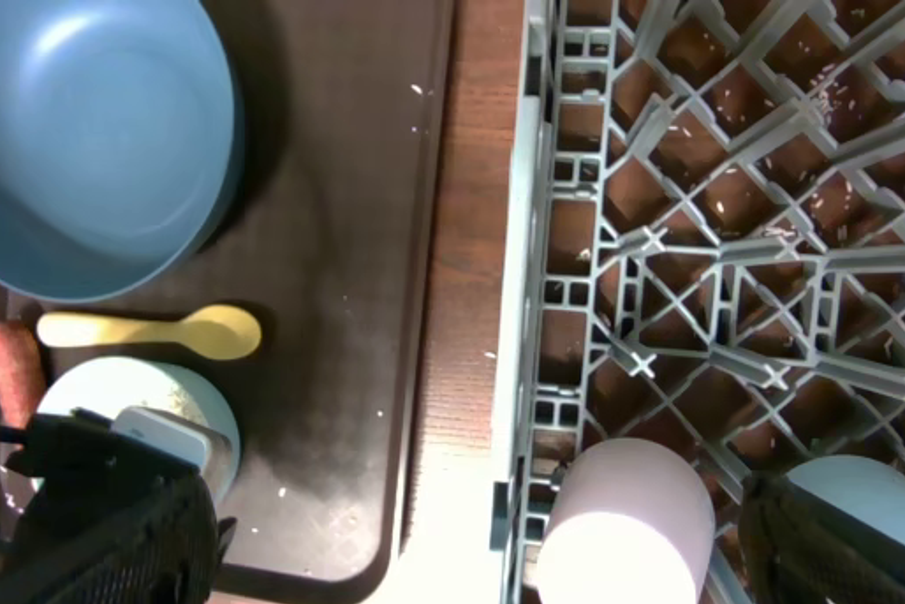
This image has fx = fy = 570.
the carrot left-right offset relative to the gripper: 28.6 cm to the left
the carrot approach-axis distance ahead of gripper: 23.8 cm
